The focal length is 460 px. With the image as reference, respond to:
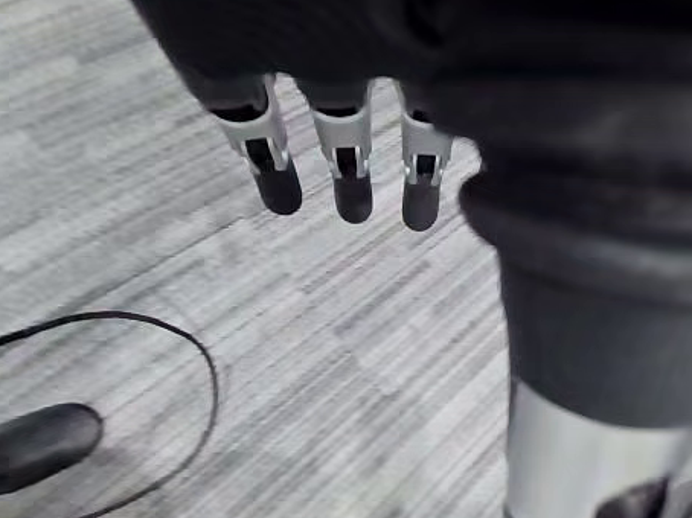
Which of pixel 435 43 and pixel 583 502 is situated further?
pixel 583 502

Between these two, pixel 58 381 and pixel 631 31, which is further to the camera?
pixel 58 381

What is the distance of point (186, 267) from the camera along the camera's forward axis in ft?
1.915

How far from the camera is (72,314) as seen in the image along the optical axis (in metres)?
0.542

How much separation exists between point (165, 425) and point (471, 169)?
538 millimetres

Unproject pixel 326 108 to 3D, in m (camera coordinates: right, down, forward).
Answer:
(-0.004, -0.039, 0.126)

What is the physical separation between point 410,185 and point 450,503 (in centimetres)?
50.9

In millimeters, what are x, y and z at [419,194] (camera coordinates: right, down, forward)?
(29, -25, 183)

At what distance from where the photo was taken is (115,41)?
656 millimetres

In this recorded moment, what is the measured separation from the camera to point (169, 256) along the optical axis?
58.4cm

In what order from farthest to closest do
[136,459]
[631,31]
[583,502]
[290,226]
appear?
[290,226], [136,459], [583,502], [631,31]

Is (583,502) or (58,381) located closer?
(583,502)

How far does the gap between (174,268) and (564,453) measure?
55.1 centimetres

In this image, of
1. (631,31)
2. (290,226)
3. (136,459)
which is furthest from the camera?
(290,226)

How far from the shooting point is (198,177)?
2.043 ft

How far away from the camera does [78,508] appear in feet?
1.602

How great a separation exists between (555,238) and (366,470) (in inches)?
21.79

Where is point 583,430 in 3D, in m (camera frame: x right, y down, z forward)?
(0.045, 0.033, 0.081)

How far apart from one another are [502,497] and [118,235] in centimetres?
57.3

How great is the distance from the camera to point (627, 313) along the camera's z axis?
6.3cm

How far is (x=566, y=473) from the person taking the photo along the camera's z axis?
89 mm

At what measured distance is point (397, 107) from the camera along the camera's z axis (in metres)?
0.711

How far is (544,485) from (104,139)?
2.113ft
